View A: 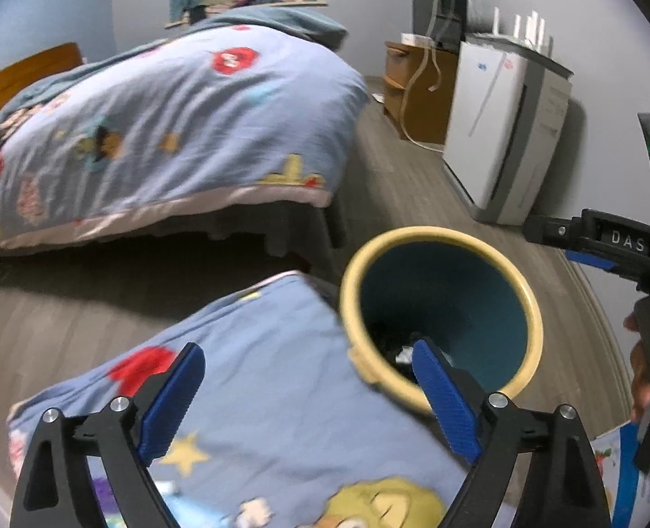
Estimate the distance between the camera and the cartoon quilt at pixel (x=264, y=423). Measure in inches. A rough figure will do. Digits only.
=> 9
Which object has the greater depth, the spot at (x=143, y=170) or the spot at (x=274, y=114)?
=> spot at (x=143, y=170)
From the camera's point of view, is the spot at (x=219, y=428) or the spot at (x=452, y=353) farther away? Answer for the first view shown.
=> spot at (x=452, y=353)
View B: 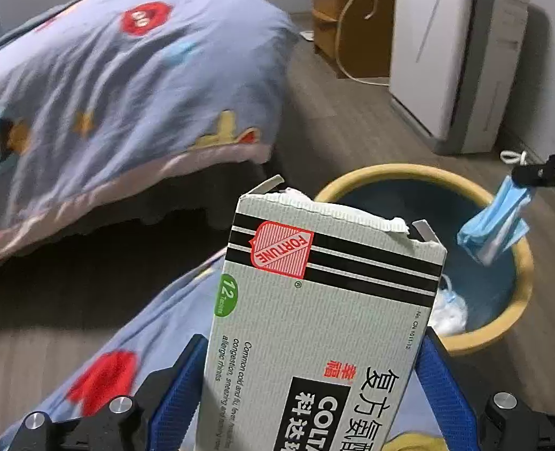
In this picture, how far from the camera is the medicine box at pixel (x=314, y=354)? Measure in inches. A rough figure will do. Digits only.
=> 4
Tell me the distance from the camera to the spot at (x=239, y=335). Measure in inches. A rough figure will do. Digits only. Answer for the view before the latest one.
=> 12
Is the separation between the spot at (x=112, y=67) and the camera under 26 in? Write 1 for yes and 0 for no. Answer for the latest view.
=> 1
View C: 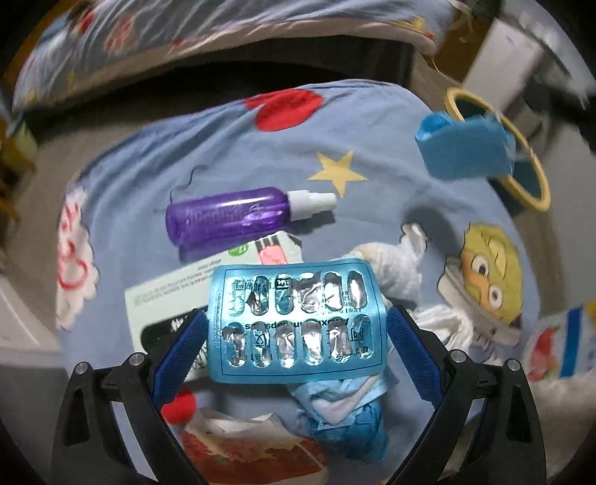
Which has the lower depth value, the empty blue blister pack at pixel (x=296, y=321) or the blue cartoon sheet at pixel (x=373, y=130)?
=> empty blue blister pack
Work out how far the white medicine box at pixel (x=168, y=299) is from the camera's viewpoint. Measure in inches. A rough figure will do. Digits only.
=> 5
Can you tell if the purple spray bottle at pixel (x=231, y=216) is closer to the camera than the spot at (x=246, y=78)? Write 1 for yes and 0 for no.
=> 1
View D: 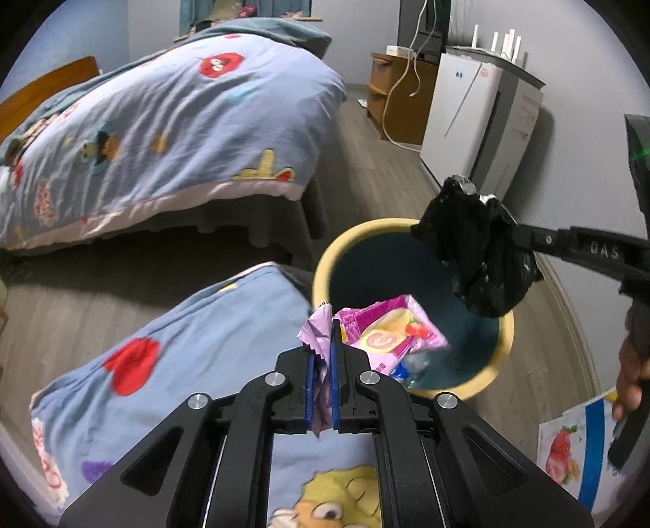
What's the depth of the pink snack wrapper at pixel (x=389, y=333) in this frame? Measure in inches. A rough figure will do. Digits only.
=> 5
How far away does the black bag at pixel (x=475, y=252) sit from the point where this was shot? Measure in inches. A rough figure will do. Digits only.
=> 8
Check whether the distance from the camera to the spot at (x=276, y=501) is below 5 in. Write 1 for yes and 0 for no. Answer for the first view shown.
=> 0
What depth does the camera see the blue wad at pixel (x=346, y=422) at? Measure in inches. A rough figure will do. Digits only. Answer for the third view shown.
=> 4
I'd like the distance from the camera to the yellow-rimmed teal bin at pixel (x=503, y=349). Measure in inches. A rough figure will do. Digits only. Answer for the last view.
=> 9
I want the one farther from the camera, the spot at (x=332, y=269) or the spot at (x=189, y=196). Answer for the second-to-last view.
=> spot at (x=189, y=196)
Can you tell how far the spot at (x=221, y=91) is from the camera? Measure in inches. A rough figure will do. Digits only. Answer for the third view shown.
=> 23
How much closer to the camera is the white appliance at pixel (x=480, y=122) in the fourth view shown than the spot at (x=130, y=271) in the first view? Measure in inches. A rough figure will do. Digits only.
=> 4
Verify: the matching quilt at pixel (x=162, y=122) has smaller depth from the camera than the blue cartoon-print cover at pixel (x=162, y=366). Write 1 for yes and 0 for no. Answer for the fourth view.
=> 0
